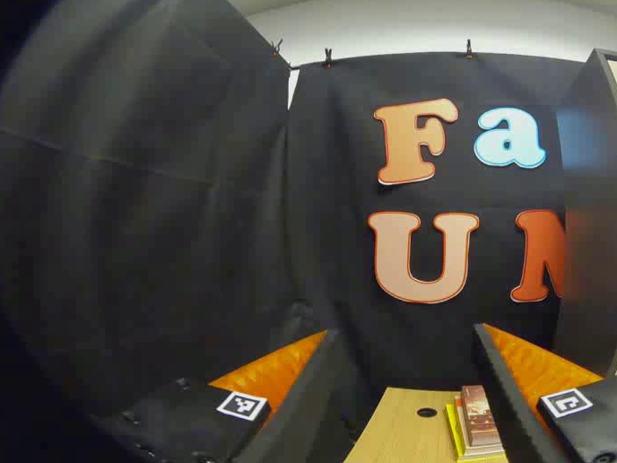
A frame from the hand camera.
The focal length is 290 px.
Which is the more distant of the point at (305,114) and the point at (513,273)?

the point at (305,114)

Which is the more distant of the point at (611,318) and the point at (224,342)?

the point at (224,342)

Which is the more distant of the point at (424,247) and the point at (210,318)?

the point at (424,247)

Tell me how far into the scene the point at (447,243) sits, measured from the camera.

roughly 751 mm

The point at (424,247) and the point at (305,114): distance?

roughly 679 mm

